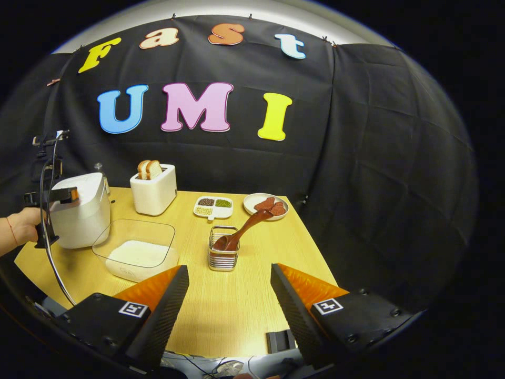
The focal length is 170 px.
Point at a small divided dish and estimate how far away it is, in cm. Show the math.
Pixel: (212, 207)
Edges: (194, 206), (233, 210)
Size in pixels = √((233 - 194)² + (210 - 206)²) = 39 px
Real size ≈ 16.2 cm
Depth = focal length · real size / size in pixels = 170 · 16.2 / 39 = 70.6 cm
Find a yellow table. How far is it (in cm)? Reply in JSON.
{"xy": [216, 315], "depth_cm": 28.2}
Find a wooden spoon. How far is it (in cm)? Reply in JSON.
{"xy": [244, 230], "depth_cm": 38.8}
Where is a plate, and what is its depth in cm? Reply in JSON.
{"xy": [250, 203], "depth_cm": 74.5}
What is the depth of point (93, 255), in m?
0.374
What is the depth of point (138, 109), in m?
0.693
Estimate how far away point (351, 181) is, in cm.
68.9
